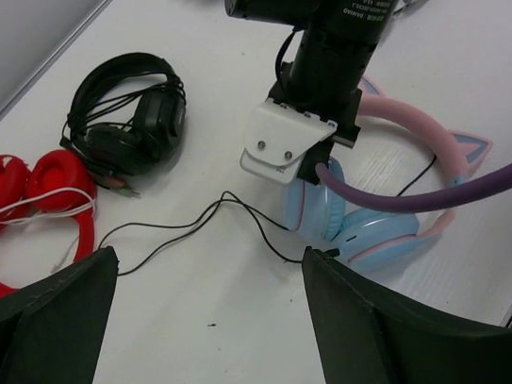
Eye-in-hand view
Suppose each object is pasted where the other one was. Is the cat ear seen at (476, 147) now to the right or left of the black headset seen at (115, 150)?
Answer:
Left.
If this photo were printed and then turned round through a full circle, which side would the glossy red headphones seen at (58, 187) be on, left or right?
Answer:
Left.
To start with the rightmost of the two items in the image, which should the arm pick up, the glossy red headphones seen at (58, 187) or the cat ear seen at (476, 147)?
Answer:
The cat ear.
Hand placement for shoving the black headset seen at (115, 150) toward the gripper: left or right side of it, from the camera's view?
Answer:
Left.
